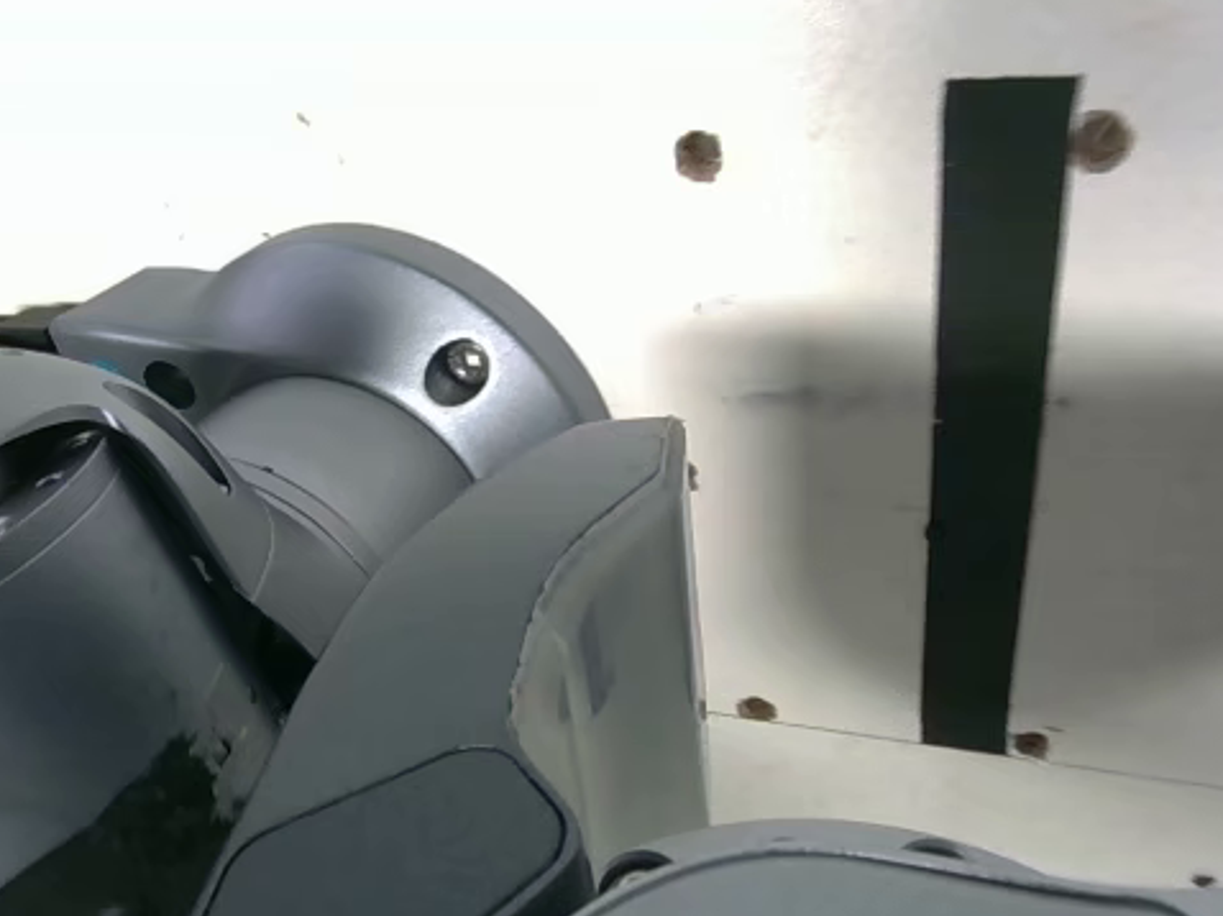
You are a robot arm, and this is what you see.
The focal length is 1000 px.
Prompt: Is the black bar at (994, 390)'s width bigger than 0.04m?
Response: no

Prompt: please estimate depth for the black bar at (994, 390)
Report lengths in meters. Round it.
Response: The camera is separated from the black bar at (994, 390) by 0.18m.

